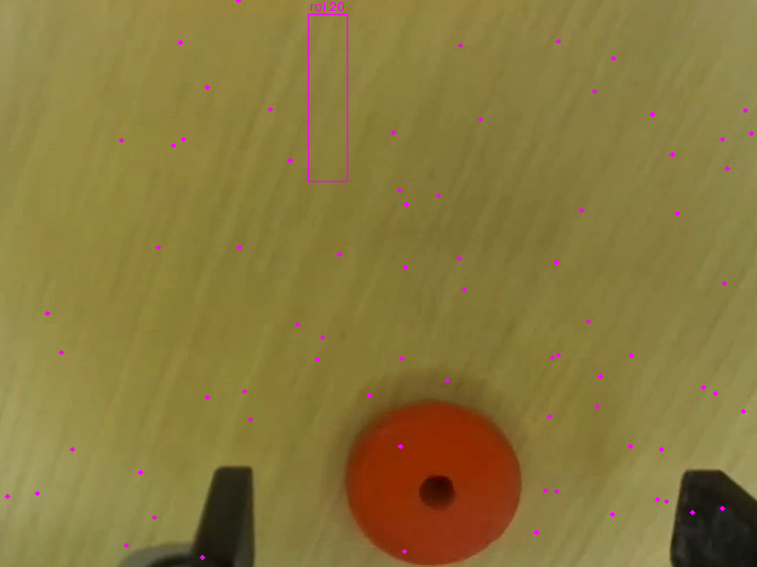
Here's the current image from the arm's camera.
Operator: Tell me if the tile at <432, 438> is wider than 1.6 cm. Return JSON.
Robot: {"value": true}
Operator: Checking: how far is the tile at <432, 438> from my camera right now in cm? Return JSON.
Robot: {"value_cm": 16.6}
